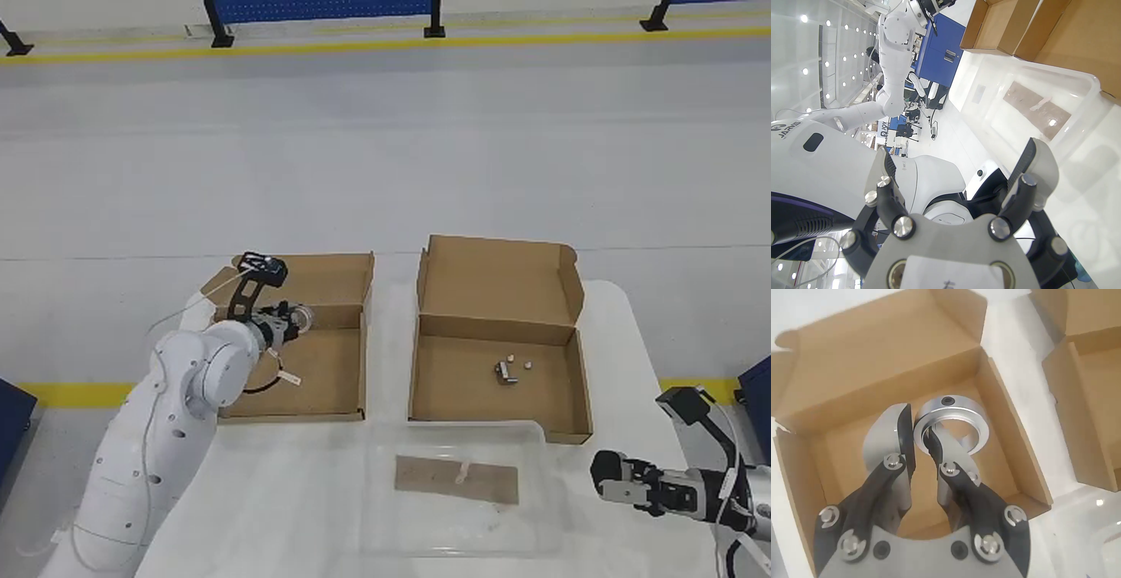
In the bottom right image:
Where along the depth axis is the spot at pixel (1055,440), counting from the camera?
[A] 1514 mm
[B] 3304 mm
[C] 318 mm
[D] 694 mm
C
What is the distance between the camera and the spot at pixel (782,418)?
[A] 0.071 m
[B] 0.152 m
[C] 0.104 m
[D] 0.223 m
D
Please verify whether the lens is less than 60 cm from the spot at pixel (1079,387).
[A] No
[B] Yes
B
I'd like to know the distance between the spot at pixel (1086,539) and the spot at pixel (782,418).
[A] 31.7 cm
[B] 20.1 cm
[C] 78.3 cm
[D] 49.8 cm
D
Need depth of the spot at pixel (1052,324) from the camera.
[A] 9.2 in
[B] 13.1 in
B
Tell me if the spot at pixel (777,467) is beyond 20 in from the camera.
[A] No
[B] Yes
A
